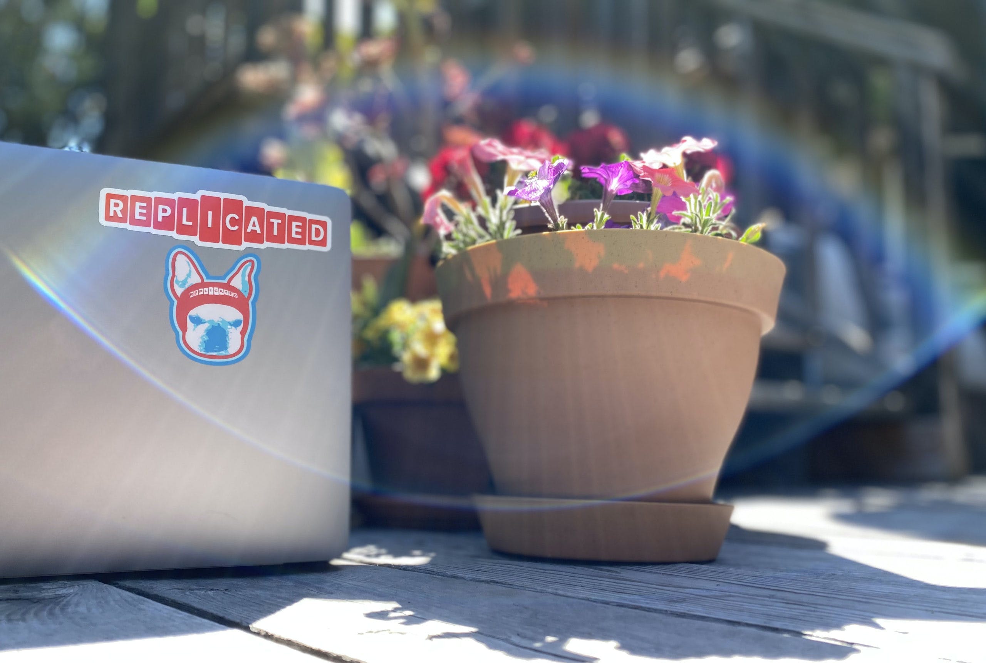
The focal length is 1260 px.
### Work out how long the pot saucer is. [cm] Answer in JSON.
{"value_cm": 13.2}

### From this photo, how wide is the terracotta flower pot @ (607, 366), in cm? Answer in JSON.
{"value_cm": 18.9}

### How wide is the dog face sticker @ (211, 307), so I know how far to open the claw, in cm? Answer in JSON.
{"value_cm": 4.5}

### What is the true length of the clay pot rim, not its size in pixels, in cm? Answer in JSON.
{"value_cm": 19.3}

